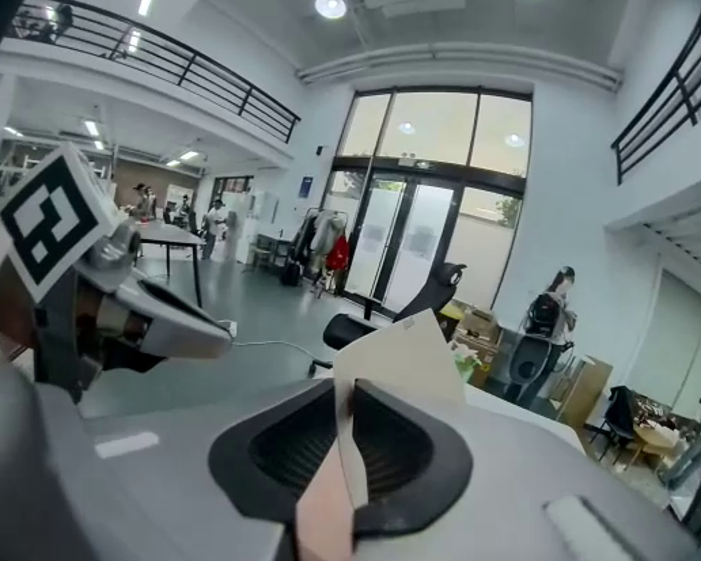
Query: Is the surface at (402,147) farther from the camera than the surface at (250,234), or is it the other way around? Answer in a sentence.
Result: My answer is the surface at (250,234).
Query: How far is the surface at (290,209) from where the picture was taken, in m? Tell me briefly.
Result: Looks like 4.01 m.
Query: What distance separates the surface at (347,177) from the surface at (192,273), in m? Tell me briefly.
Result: ~3.18 m
